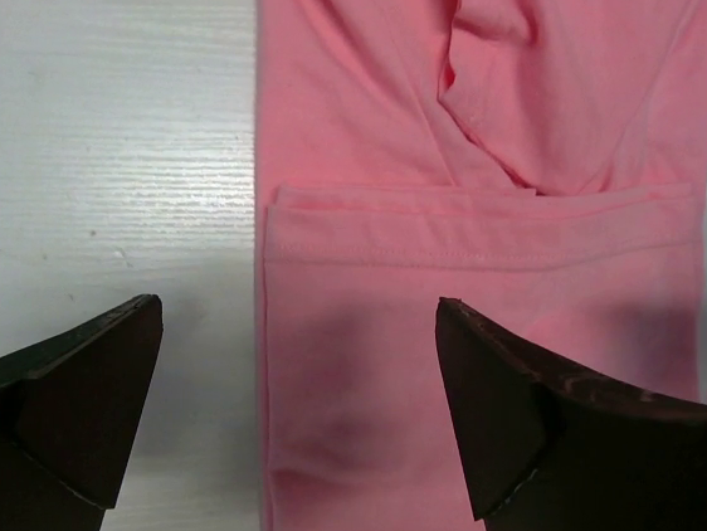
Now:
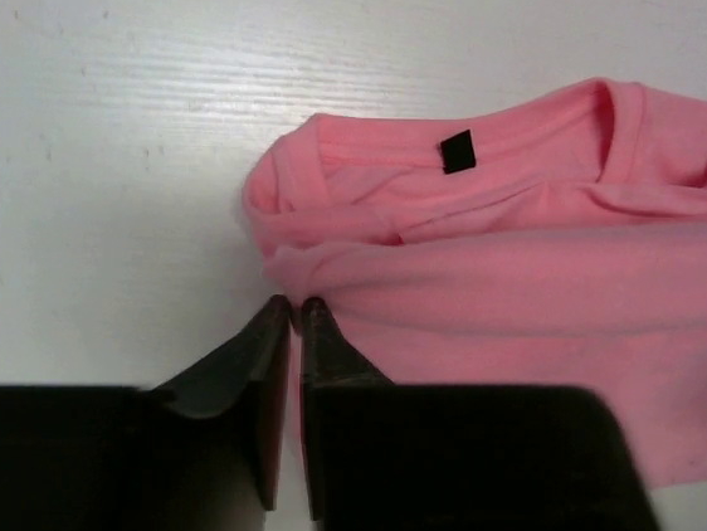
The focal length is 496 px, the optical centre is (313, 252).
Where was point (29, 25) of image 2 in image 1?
[9, 255]
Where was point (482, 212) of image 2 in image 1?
hidden
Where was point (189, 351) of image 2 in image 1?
on the gripper
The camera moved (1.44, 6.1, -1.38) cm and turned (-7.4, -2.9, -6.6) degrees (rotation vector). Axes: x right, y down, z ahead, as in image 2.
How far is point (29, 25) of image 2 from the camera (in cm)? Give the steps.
Same point in image 1: (9, 255)
Lens distortion: small
Corrected for the turn = (9, 255) rotated by (7.4, 2.9, 6.6) degrees = (44, 159)
Disparity in y = 159 - 25 = 134 px
Pixels from centre = 159 - 252 = -93 px
Depth = (focal length * move down - pixels from centre * move ahead) / disparity = (496 * 6.1 - (-93) * (-1.38)) / 134 = (3025.6 - 128.34) / 134 = 2897.26 / 134 = 21.6 cm
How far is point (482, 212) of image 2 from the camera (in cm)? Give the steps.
Same point in image 1: hidden, so can't triangulate
Estimated depth ≈ 22.6 cm
